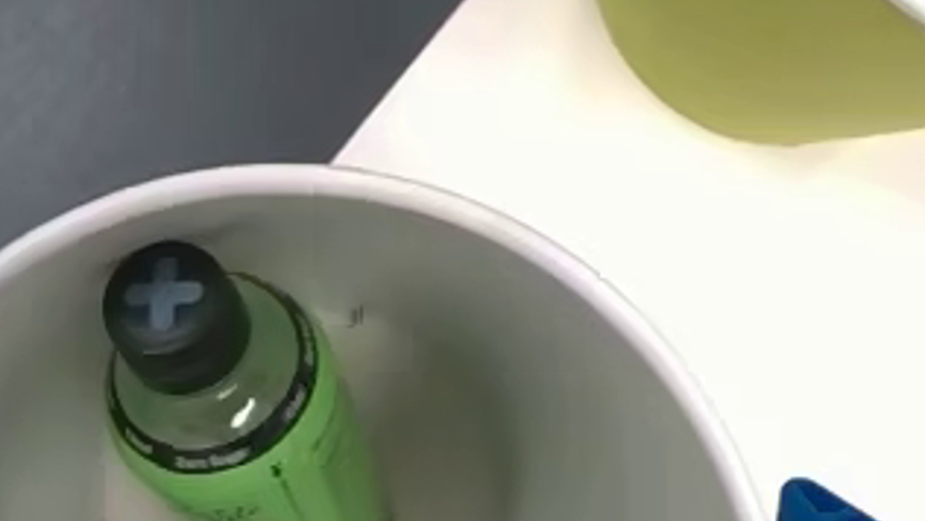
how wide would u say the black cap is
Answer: About 35 mm.
